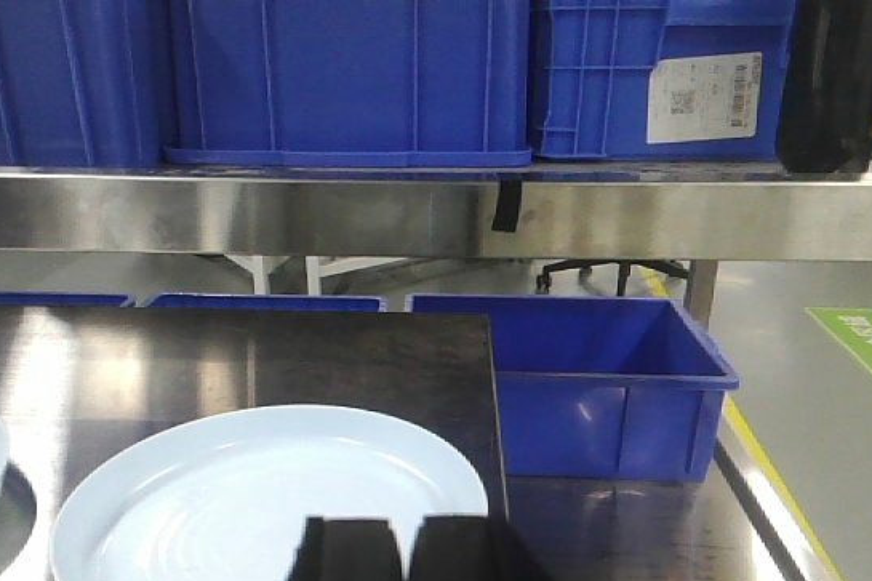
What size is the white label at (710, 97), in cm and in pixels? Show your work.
True size ≈ 10.0 cm
Edges: (649, 102), (759, 94)
Size in the image = sqrt((759 - 649)^2 + (102 - 94)^2) = 110 px
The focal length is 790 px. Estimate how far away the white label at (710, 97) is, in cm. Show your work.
Depth = focal length * true size / size in the image = 790 * 10.0 / 110 = 71.8 cm
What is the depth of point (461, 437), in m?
0.440
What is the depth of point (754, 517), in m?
1.052
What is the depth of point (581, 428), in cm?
112.5
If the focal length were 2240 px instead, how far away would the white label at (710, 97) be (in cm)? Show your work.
Depth = focal length * true size / size in the image = 2240 * 10.0 / 110 = 203.6 cm
